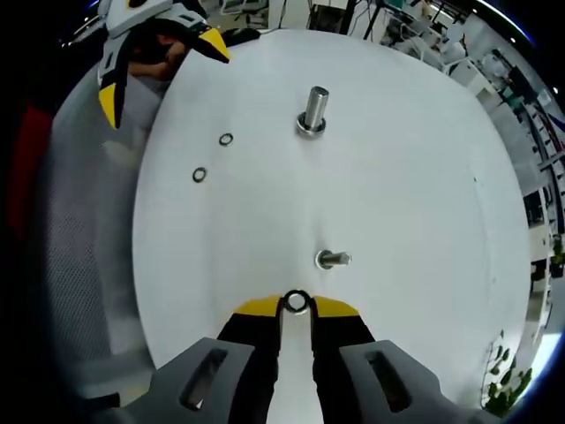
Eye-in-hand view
The spot at (372, 173) or the spot at (399, 94), farther from camera? The spot at (399, 94).
Of the two, the spot at (442, 275) and the spot at (403, 125), which is closest to the camera? The spot at (442, 275).
Depth reading at the spot at (166, 203)? Approximately 7.3 inches.
How far is the spot at (260, 228) from where the picture was taken? Approximately 7.3 inches.
dist the spot at (442, 275) to the spot at (372, 173)? Approximately 7.0 inches.
How much distance separates the camera from the spot at (307, 347)? Approximately 6.3 inches.
For the log: distance between the spot at (403, 125) and the spot at (260, 228)? Approximately 10.9 inches.
